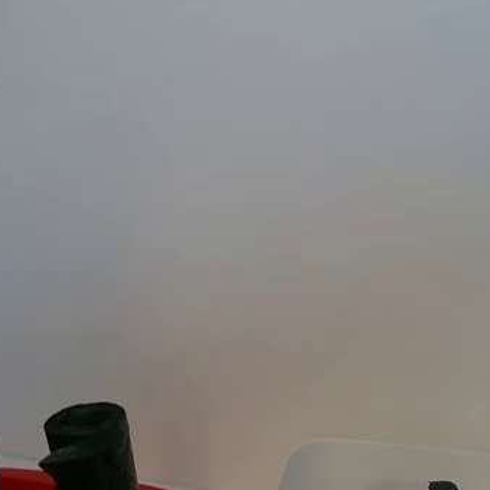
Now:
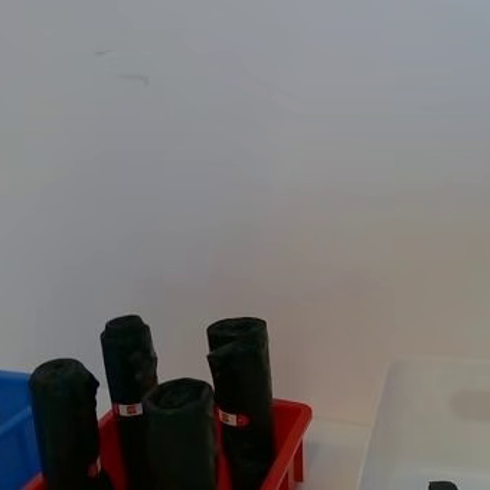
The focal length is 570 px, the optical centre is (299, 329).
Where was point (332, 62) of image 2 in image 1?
[218, 75]
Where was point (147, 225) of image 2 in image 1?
[7, 266]
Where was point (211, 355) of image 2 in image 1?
[45, 461]
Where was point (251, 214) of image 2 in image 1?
[130, 256]
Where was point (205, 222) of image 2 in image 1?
[76, 264]
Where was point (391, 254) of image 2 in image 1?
[298, 308]
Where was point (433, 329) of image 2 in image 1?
[349, 395]
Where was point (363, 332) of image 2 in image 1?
[269, 396]
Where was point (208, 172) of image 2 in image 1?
[75, 204]
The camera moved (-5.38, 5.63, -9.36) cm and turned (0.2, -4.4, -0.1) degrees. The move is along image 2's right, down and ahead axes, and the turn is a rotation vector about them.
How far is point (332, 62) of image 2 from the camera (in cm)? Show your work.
Match in image 1: (218, 75)
Lens distortion: small
Without the rotation = (218, 75) rotated by (-0.2, 4.4, 0.1) degrees = (263, 79)
Parallax in x = 263 - 332 = -69 px
Pixels from centre = 263 - 299 = -36 px
Depth = (focal length * move right - pixels from centre * move ahead) / parallax = (570 * (-5.38) - (-36) * (-9.36)) / (-69) = (-3066.6 - 336.96) / (-69) = -3403.56 / (-69) = 49.3 cm
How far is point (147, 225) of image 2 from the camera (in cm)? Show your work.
Match in image 1: (7, 266)
Lens distortion: small
Without the rotation = (7, 266) rotated by (-0.2, 4.4, 0.1) degrees = (60, 270)
Parallax in x = 60 - 147 = -87 px
Pixels from centre = 60 - 299 = -239 px
Depth = (focal length * move right - pixels from centre * move ahead) / parallax = (570 * (-5.38) - (-239) * (-9.36)) / (-87) = (-3066.6 - 2237.04) / (-87) = -5303.64 / (-87) = 61.0 cm
